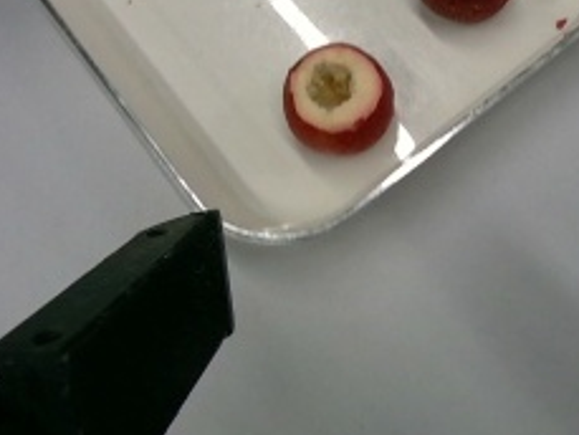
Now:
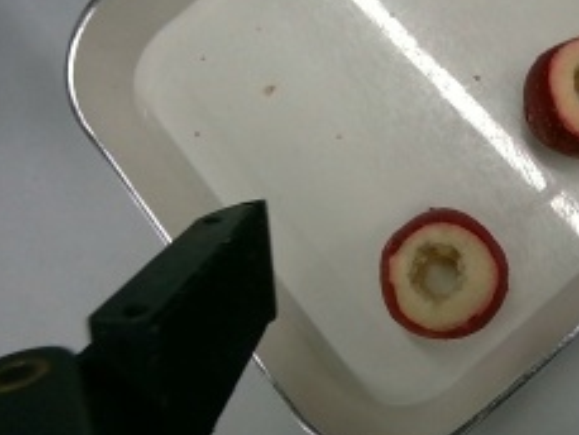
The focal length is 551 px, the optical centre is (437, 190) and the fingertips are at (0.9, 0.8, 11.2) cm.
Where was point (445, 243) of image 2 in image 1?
[339, 62]
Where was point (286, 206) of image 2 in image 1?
[207, 60]
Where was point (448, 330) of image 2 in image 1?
[338, 131]
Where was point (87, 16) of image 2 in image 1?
out of view
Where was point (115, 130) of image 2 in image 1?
out of view
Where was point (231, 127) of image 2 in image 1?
out of view
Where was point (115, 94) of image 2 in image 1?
out of view
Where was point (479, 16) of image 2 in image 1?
out of view
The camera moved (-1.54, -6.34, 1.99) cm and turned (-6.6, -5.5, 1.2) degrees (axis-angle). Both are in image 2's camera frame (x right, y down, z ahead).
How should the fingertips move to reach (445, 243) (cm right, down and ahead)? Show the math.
Match in image 1: (339, 62)
Lens distortion: small
Corrected for the turn = (339, 62) rotated by (6.6, 5.5, -1.2) degrees = (387, -3)
Shift in y = -3 - 243 = -246 px
Pixels from centre = -3 - 190 = -193 px
Depth = (focal length * move down - pixels from centre * move ahead) / shift = (551 * (-6.34) - (-193) * 1.99) / (-246) = (-3493.34 - (-384.07)) / (-246) = -3109.27 / (-246) = 12.6 cm
Right of the camera = (x - centre x) * depth / focal length = (445 - 437) * 12.6 / 551 = 0.2 cm
Down from the camera = (y - centre y) * depth / focal length = (243 - 190) * 12.6 / 551 = 1.2 cm
Offset = (right, down, depth) - fingertips = (0.2, 1.2, 12.6) - (0.9, 0.8, 11.2) = (-0.7, 0.4, 1.4) cm
Would the fingertips close on that exact spot? maybe
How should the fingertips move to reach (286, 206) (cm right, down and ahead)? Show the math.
Match in image 1: (207, 60)
Lens distortion: small
Corrected for the turn = (207, 60) rotated by (6.6, 5.5, -1.2) degrees = (257, 1)
Shift in y = 1 - 206 = -205 px
Pixels from centre = 1 - 190 = -189 px
Depth = (focal length * move down - pixels from centre * move ahead) / shift = (551 * (-6.34) - (-189) * 1.99) / (-205) = (-3493.34 - (-376.11)) / (-205) = -3117.23 / (-205) = 15.2 cm
Right of the camera = (x - centre x) * depth / focal length = (286 - 437) * 15.2 / 551 = -4.2 cm
Down from the camera = (y - centre y) * depth / focal length = (206 - 190) * 15.2 / 551 = 0.4 cm
Offset = (right, down, depth) - fingertips = (-4.2, 0.4, 15.2) - (0.9, 0.8, 11.2) = (-5.1, -0.4, 4.0) cm
Would the fingertips close on that exact spot? no
